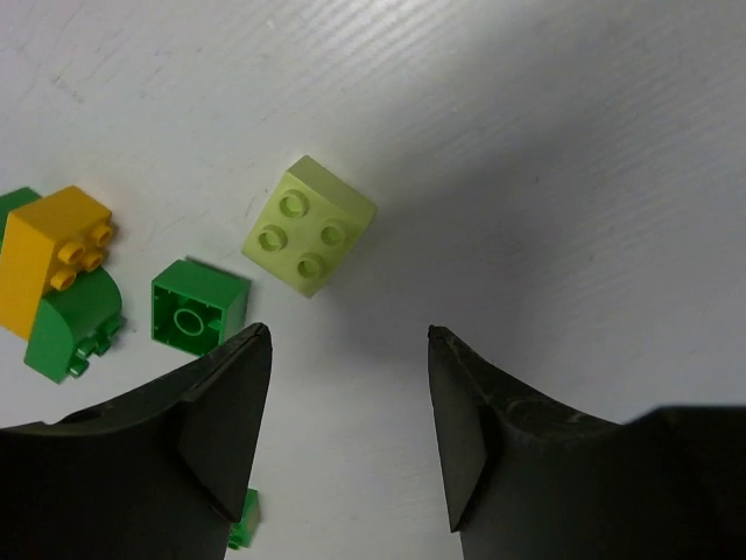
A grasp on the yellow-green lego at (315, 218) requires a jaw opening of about 3 cm.
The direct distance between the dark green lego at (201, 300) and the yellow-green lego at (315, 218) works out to 6 cm.
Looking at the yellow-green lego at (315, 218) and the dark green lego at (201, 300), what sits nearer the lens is the yellow-green lego.
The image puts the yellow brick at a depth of 17 cm.
